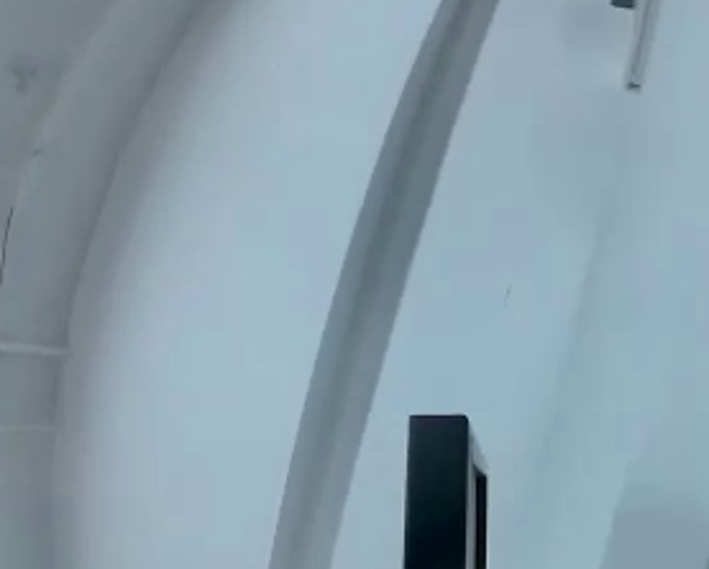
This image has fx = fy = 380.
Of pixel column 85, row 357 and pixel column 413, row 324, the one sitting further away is pixel column 85, row 357.
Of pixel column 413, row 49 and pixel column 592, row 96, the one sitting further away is pixel column 413, row 49.
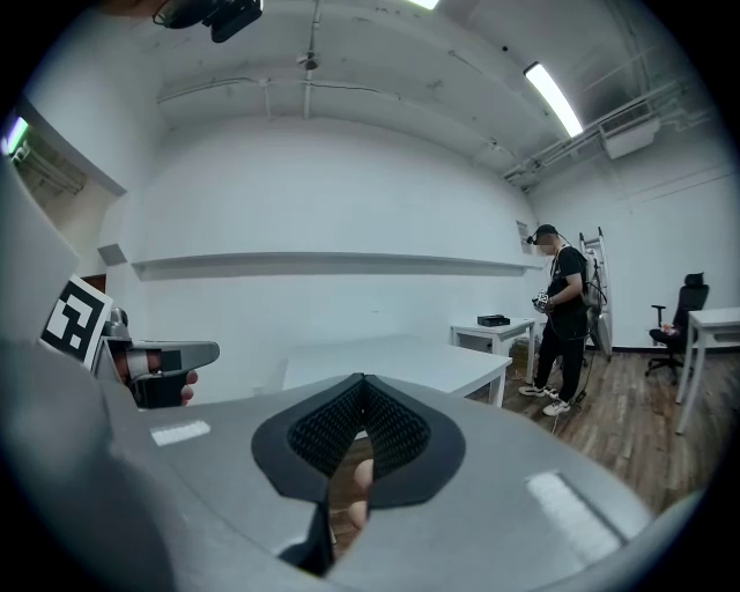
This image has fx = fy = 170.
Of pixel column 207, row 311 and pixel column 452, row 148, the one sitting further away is pixel column 452, row 148.
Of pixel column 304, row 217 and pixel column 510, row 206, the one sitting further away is pixel column 510, row 206.
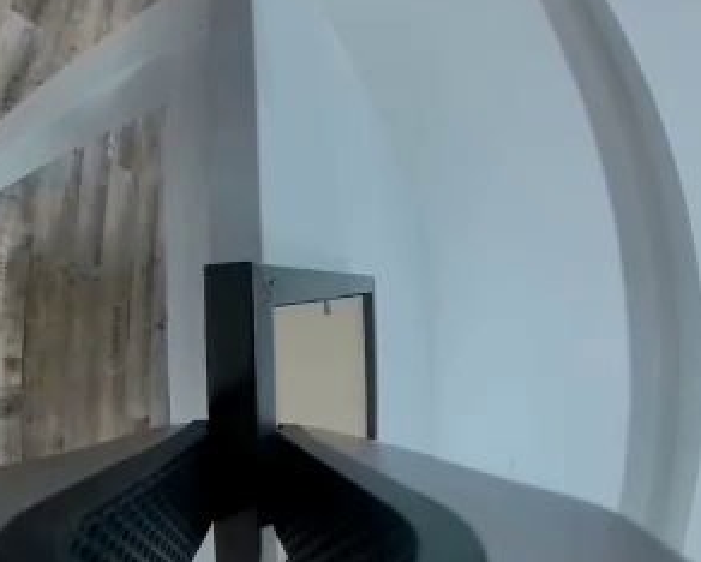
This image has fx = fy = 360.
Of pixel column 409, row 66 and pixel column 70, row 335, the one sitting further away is pixel column 409, row 66.
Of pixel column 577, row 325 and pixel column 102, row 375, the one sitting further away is pixel column 577, row 325.
